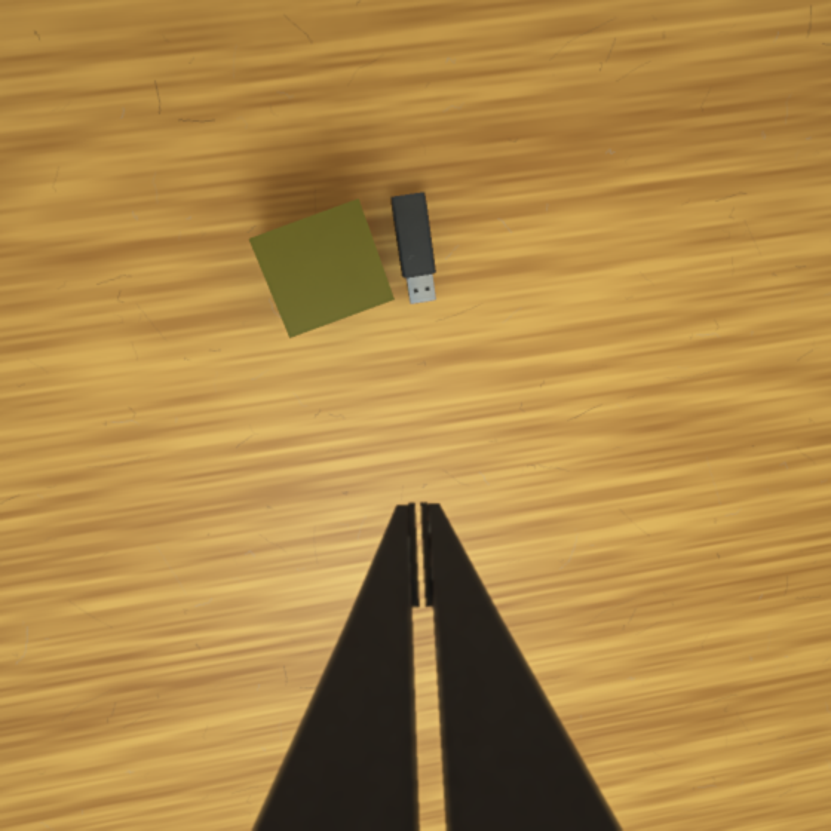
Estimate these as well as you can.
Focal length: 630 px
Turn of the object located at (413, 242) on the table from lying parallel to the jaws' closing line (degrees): 84°
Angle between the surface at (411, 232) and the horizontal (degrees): 0°
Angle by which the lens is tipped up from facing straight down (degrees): 17°
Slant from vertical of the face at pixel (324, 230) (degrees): 90°
